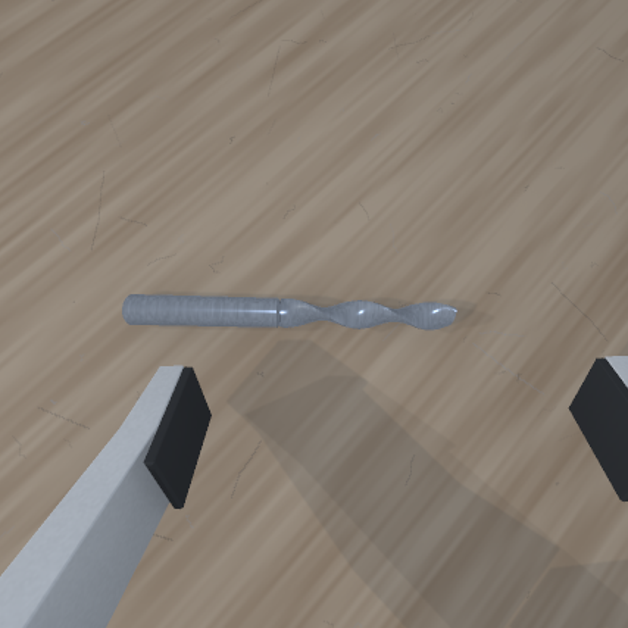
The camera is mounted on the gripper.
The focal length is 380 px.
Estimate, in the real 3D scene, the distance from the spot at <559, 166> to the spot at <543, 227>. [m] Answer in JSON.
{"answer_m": 0.023}

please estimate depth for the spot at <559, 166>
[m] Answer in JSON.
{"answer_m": 0.122}

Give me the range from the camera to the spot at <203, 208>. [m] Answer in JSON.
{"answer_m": 0.116}

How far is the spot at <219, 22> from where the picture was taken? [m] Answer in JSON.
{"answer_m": 0.125}

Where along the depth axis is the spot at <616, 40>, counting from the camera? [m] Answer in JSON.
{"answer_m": 0.130}

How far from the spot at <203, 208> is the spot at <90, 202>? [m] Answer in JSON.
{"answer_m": 0.032}

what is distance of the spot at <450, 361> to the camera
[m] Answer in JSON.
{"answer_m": 0.112}

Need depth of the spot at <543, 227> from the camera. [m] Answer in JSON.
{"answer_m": 0.119}

